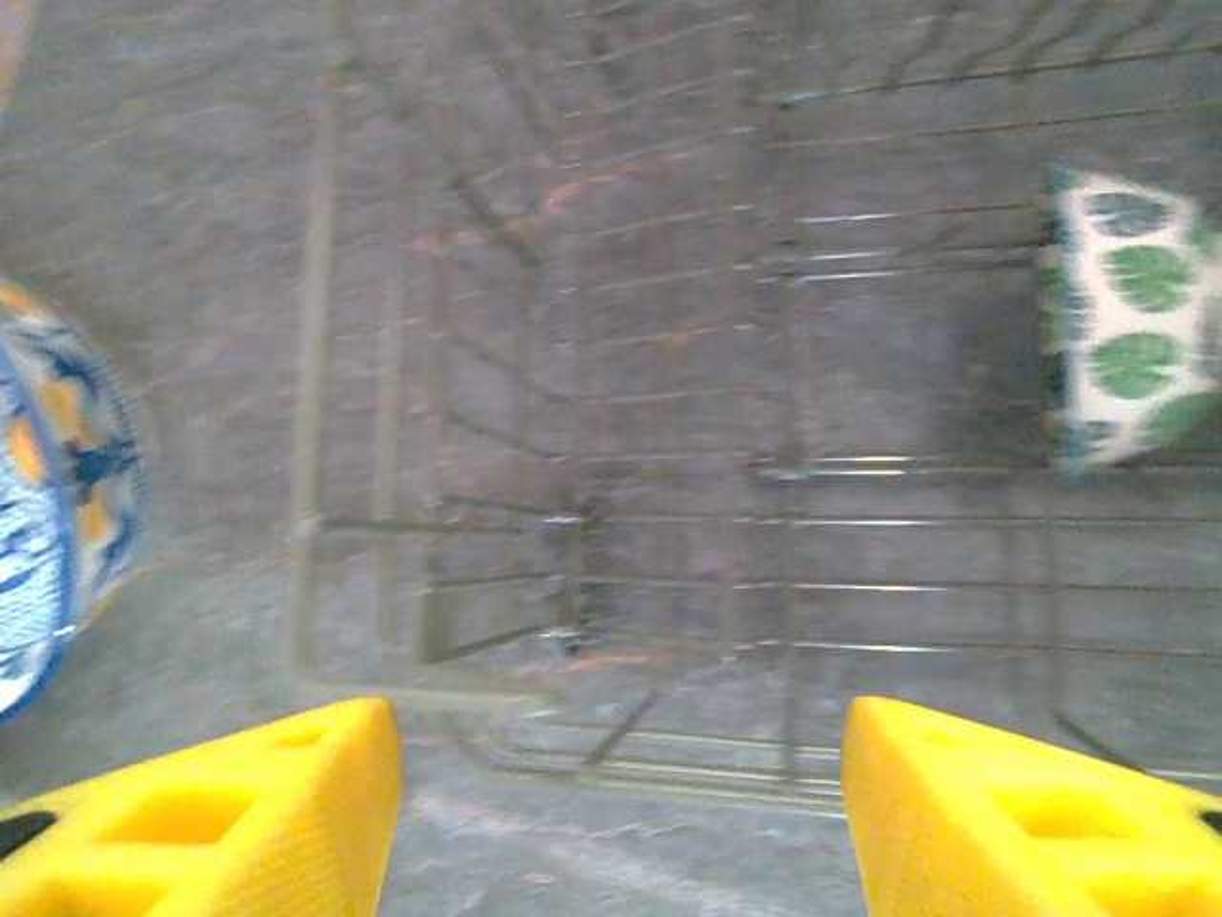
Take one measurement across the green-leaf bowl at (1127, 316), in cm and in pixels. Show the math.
True size ≈ 9.4 cm
Opposite edges: (1130, 180), (1130, 457)
Size in pixels = 457 - 180 = 277 px
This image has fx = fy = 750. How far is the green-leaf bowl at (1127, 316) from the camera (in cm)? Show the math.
Depth = focal length * true size / size in pixels = 750 * 9.4 / 277 = 25.5 cm
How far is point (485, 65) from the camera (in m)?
0.456
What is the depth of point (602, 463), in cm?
40.2
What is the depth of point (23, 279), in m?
0.520
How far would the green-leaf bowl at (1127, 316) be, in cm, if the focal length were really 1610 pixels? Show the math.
Depth = focal length * true size / size in pixels = 1610 * 9.4 / 277 = 54.6 cm
